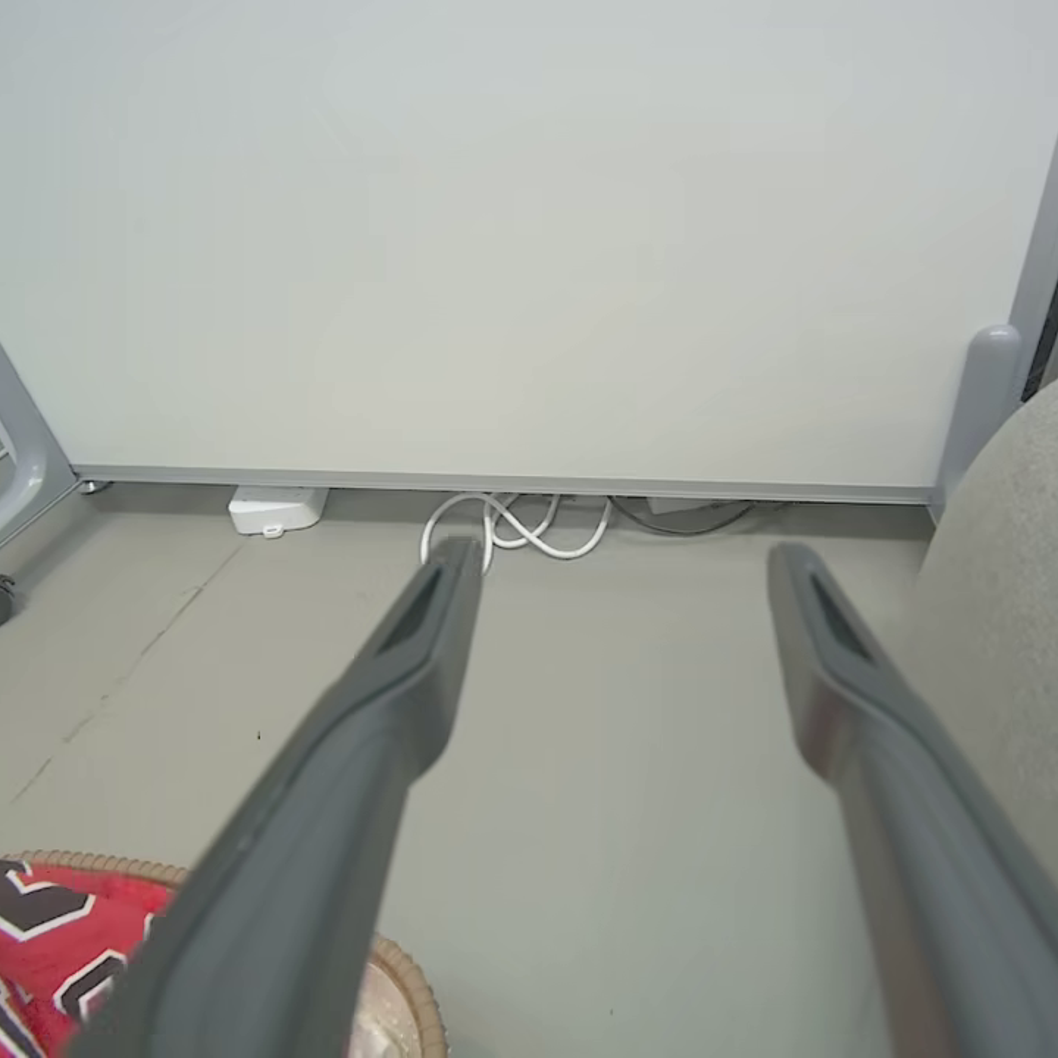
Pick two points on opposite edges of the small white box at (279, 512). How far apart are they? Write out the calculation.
Real span ≈ 9.8 cm
Endpoints: (229, 512), (321, 512)
Apparent span = 321 - 229 = 92 px
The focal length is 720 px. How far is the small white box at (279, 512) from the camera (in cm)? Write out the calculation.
Depth = focal length · real span / apparent span = 720 · 9.8 / 92 = 76.7 cm
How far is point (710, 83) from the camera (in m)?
0.50
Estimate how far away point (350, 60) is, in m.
0.51
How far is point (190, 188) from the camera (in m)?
0.58
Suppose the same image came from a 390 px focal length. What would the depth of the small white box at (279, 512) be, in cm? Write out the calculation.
Depth = focal length · real span / apparent span = 390 · 9.8 / 92 = 41.5 cm
